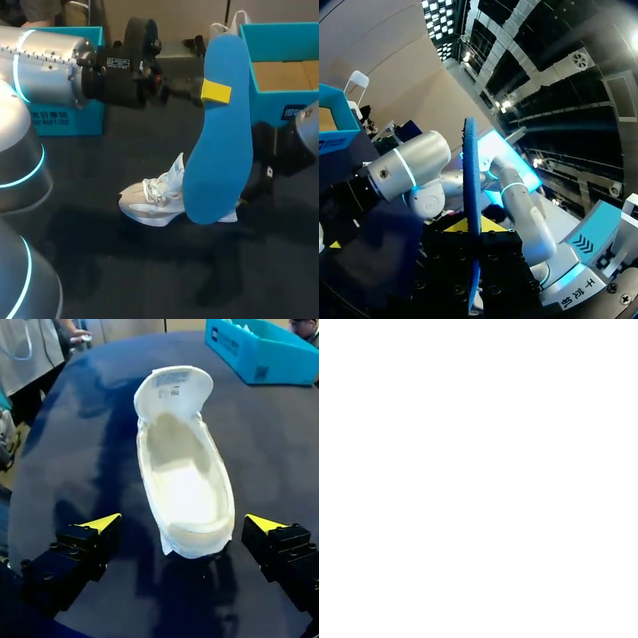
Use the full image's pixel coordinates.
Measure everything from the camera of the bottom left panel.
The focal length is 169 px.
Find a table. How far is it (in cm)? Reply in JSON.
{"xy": [293, 444], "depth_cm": 30.0}
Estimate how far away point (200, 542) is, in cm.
11.8
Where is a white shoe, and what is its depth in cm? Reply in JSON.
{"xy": [185, 466], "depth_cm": 24.9}
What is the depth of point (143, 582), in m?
0.177
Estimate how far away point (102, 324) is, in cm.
131.4
